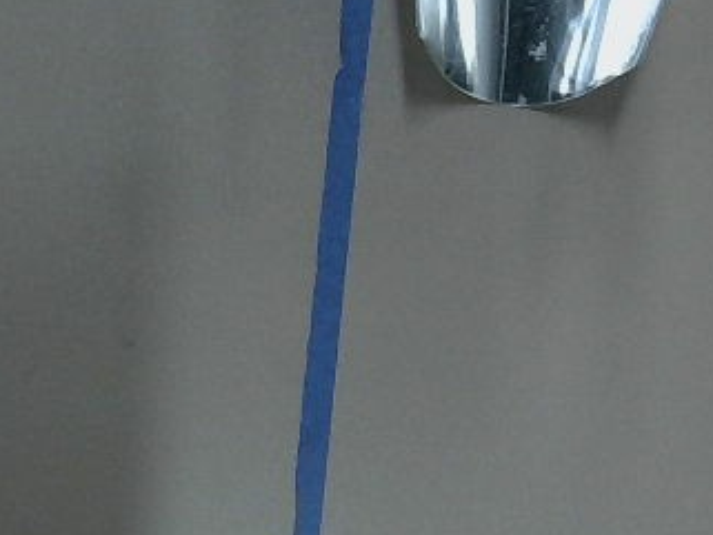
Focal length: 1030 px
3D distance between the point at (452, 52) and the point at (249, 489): 15 cm.
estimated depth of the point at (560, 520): 34 cm.
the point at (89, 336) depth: 33 cm.
